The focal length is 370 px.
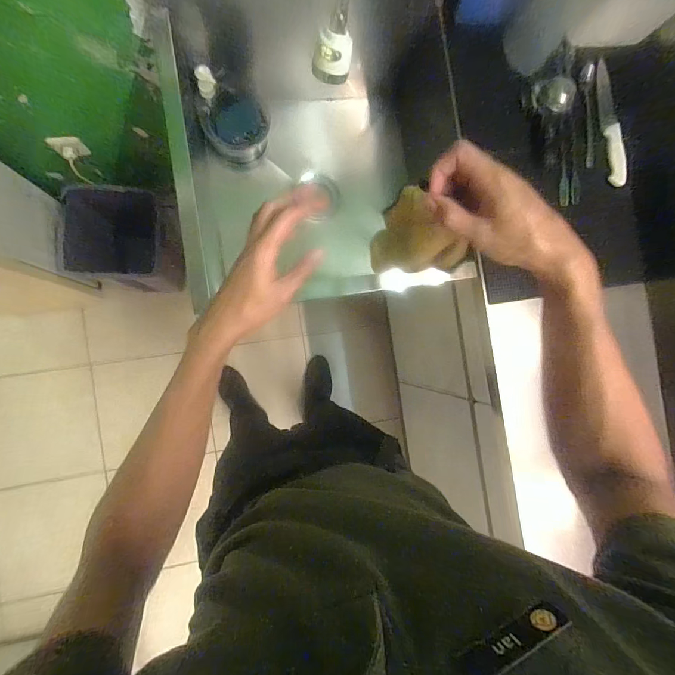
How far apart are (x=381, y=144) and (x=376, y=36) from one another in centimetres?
24.0

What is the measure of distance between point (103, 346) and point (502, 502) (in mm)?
1469

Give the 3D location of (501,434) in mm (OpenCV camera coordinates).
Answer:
(329, 195, 737)

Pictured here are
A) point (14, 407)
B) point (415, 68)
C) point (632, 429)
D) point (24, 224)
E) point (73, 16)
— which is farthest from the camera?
point (14, 407)

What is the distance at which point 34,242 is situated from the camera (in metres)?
1.101

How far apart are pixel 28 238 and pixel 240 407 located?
2.813 feet

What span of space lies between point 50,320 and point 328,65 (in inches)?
56.70

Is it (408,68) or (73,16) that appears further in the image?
(408,68)

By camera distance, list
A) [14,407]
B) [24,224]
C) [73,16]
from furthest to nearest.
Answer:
[14,407]
[24,224]
[73,16]

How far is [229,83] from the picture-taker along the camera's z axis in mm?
815

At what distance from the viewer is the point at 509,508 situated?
758mm

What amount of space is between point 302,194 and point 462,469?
900 millimetres

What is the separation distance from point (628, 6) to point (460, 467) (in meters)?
1.103

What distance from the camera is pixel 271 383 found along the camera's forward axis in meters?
1.529

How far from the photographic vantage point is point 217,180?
906 mm

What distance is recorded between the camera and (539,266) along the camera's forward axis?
1.085ft

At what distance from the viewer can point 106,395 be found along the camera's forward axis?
4.886 feet

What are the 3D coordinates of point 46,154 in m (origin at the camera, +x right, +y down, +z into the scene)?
(-0.826, -0.521, 1.046)

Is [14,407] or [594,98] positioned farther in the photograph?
[14,407]

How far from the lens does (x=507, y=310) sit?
68.5 cm

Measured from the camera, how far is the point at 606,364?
337 mm

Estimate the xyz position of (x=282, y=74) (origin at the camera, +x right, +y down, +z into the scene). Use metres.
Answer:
(-0.146, -0.693, 0.972)

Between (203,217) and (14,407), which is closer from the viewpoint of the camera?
(203,217)
